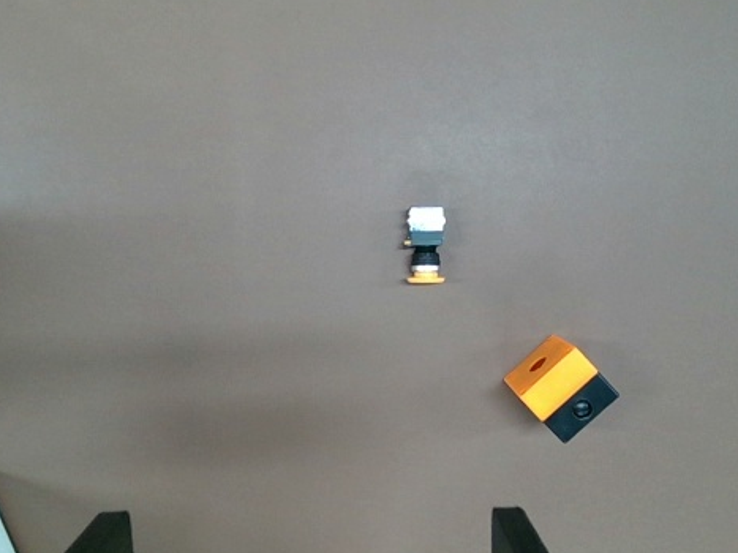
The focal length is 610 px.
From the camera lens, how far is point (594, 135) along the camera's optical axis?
0.632m

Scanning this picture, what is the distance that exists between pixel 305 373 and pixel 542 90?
381 mm

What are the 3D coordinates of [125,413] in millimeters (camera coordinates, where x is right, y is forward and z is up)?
(-267, 657, -150)

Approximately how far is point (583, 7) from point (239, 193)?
0.394 metres

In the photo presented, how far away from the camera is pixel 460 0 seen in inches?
24.43

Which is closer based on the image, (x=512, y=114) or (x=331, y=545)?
(x=512, y=114)

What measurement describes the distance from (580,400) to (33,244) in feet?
1.908

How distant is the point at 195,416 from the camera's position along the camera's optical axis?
0.657 metres

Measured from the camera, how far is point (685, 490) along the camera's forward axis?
0.663 m

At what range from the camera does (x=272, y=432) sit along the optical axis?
2.162ft

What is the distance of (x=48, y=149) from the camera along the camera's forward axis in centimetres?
63.4

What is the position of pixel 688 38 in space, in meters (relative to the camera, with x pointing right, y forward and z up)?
(0.319, 0.624, 0.238)

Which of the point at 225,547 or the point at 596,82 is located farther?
the point at 225,547

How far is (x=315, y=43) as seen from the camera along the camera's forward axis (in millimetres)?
624

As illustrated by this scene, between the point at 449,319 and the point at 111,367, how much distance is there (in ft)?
1.209

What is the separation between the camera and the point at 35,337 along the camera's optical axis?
650 millimetres

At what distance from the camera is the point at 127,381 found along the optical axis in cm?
65.4

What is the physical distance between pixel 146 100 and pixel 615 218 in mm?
500

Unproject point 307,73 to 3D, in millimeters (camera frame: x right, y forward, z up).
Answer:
(-63, 627, 206)

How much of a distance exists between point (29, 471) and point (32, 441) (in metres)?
0.036
